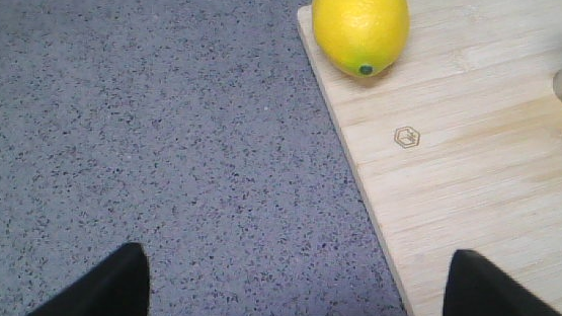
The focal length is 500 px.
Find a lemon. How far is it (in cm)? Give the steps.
Location: (359, 7)
Endpoints: (312, 18), (409, 18)
Apparent span = 409 - 312 = 97 px
Actual span ≈ 6.3 cm
Distance = focal length * actual span / apparent span = 500 * 6.3 / 97 = 32.5 cm
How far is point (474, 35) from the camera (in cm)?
37.5
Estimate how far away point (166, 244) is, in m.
0.314
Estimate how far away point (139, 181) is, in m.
0.337
